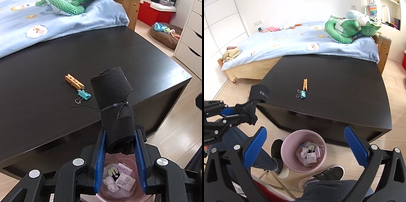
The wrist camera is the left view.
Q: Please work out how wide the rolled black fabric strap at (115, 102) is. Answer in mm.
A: Width-wise, the rolled black fabric strap at (115, 102) comes in at 27 mm.
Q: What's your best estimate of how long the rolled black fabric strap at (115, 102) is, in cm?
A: Tip to tip, the rolled black fabric strap at (115, 102) measures about 7.5 cm.
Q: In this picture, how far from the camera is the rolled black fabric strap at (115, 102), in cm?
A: From the viewpoint of this photo, the rolled black fabric strap at (115, 102) is 12.2 cm away.
